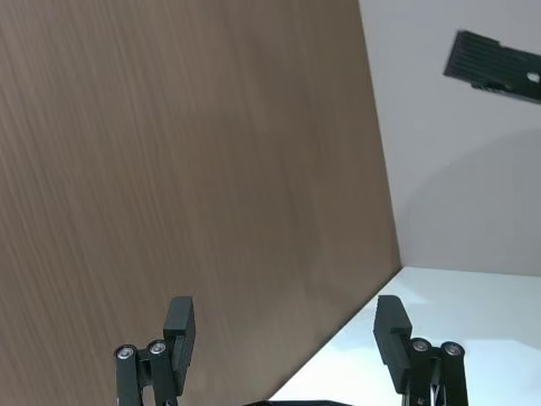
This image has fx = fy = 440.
(1) Need depth of the point at column 31, row 173 from the camera.
A: 34.6 centimetres
B: 15.7 centimetres
C: 10.6 centimetres
D: 23.3 centimetres
Solution: A: 34.6 centimetres
(2) What's the camera's distance to the point at column 471, row 180?
A: 35.5 centimetres
B: 150.4 centimetres
C: 73.1 centimetres
Solution: C: 73.1 centimetres
(3) How far is the point at column 248, row 226 from where the picture was taken?
A: 98.3 centimetres
B: 53.2 centimetres
Solution: B: 53.2 centimetres
(4) Please tell me the depth of the point at column 370, row 376 as seen from the camera.
A: 55.2 centimetres
B: 129.5 centimetres
C: 198.3 centimetres
D: 84.5 centimetres
Solution: A: 55.2 centimetres
(5) What's the distance to the point at column 432, row 121 from the camera position?
A: 120.7 centimetres
B: 73.4 centimetres
C: 44.7 centimetres
D: 198.5 centimetres
Solution: B: 73.4 centimetres
(6) What's the z-distance of the point at column 331, row 392 from the camera?
A: 53.3 centimetres
B: 24.8 centimetres
Solution: A: 53.3 centimetres
(7) Give the depth of the point at column 35, row 224 relative to the camera.
A: 34.6 centimetres
B: 17.7 centimetres
Solution: A: 34.6 centimetres
